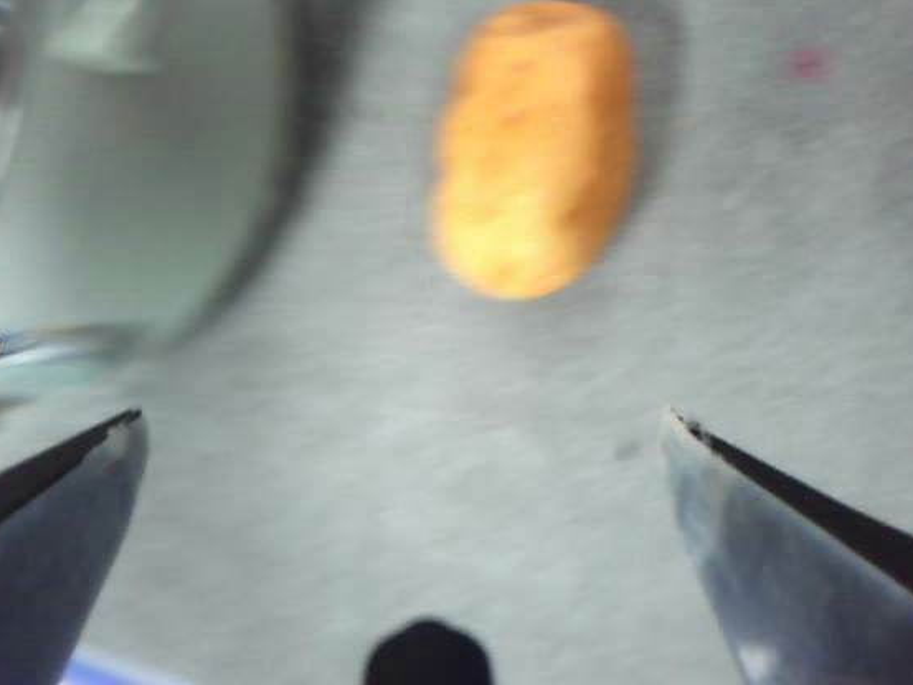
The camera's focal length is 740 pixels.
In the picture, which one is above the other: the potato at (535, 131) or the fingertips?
The potato at (535, 131) appears above the fingertips in the picture.
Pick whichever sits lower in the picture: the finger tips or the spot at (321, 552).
In the picture, the spot at (321, 552) appears lower than the finger tips.
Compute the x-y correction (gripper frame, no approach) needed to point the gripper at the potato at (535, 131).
Move the gripper 3.5 cm right and 3.5 cm up.
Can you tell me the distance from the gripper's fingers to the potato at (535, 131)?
About 12.0 cm straight-line.
